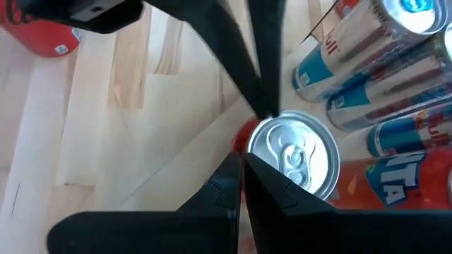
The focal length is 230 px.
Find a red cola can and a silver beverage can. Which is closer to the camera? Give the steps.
Red cola can: pixel (51, 39), depth: about 25.1 cm
Silver beverage can: pixel (386, 25), depth: about 15.4 cm
Compare the depths: 15.4 < 25.1
Answer: silver beverage can
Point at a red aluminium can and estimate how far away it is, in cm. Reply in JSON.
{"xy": [402, 180], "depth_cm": 16.2}
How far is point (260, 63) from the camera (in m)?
0.093
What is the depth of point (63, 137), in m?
0.264
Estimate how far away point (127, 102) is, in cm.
28.6
